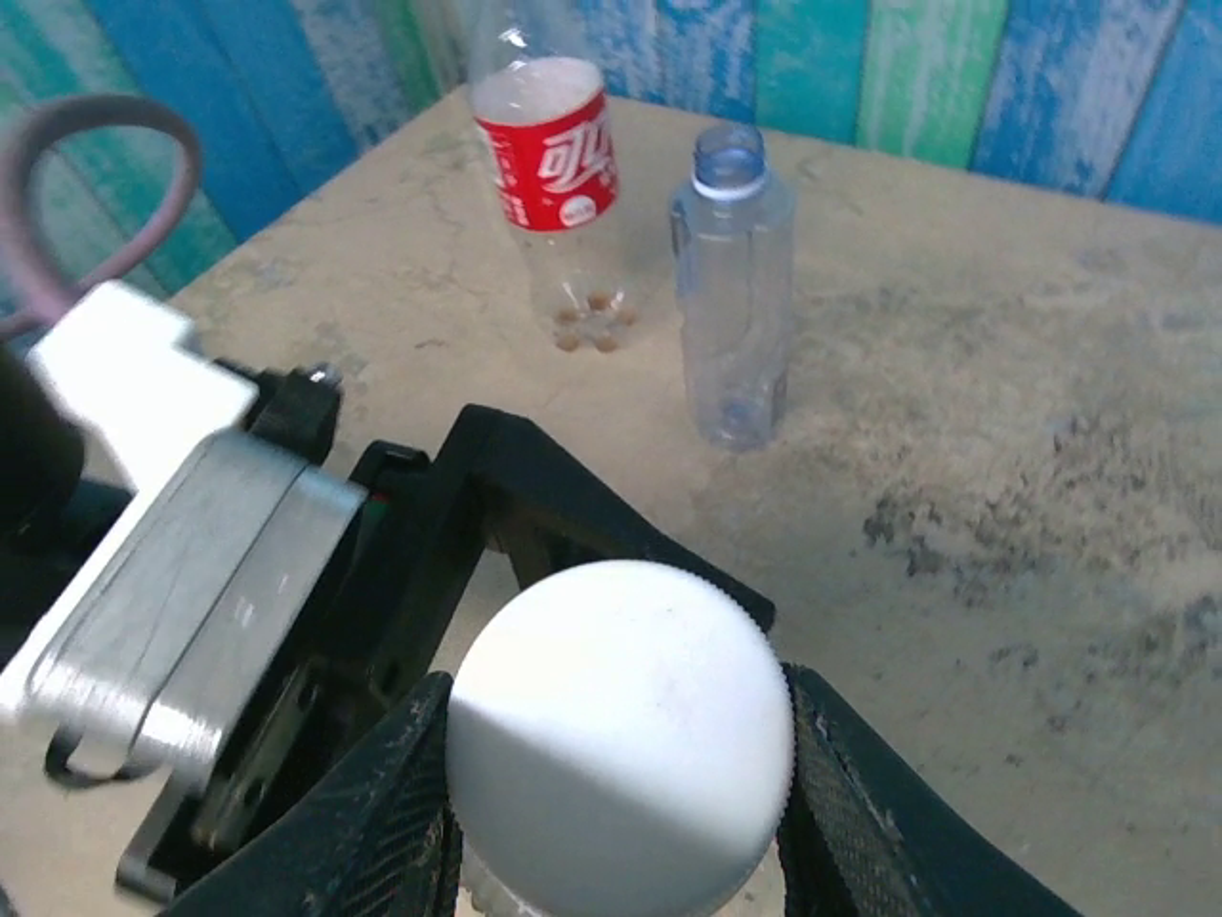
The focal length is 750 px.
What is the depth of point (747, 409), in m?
0.41
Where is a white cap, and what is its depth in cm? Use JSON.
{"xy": [621, 734], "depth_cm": 8.0}
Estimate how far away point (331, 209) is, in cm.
67.6
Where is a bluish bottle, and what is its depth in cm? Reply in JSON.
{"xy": [732, 214], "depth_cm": 31.5}
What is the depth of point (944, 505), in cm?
39.4
